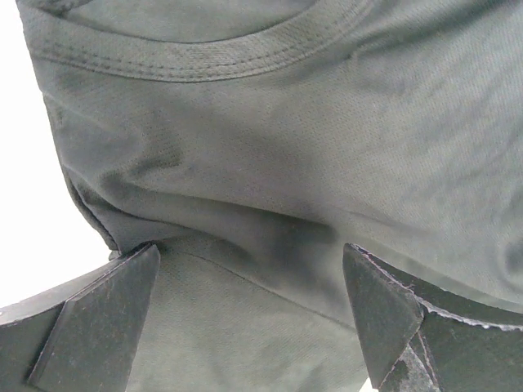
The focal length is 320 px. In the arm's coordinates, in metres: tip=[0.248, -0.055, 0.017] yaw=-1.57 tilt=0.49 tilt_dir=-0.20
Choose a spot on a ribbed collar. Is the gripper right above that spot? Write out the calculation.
Ribbed collar: at (187, 61)
Where the gripper would land: (248, 243)
Error right in the picture: about -0.022 m
Error up in the picture: about 0.081 m
Picture right, in the arm's axes = (cos(yaw), sin(yaw)) = (cos(-1.57), sin(-1.57)) = (0.001, -1.000)
Picture up, in the arm's axes = (-sin(yaw), cos(yaw)) = (1.000, 0.001)
Move = error right * picture right + error up * picture up = -0.022 * (0.001, -1.000) + 0.081 * (1.000, 0.001) = (0.081, 0.022) m
Target = tip + move = (0.248, -0.055) + (0.081, 0.022) = (0.329, -0.033) m
Distance to move = sqrt(0.081^2 + 0.022^2) = 0.084 m
Lined up (within 0.02 m)? 0.084 >= 0.02, so no
